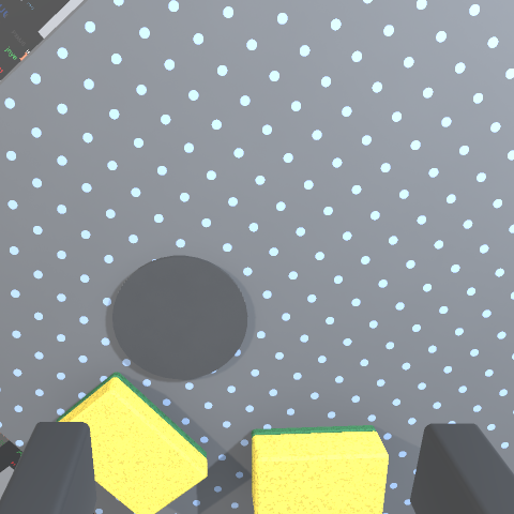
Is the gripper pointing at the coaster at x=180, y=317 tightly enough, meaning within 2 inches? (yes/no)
no
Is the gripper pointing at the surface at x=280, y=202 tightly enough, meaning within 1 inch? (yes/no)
no
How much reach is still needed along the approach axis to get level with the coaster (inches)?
8.8 inches in the pointing direction.
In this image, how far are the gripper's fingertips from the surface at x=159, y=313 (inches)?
9.6 inches from the fingertips.
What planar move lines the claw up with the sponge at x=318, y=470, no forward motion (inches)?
Correction is 2.7 inches right and 7.5 inches down.
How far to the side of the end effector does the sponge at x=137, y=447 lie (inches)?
About 2.3 inches left.
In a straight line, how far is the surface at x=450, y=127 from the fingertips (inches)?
10.9 inches, roughly.
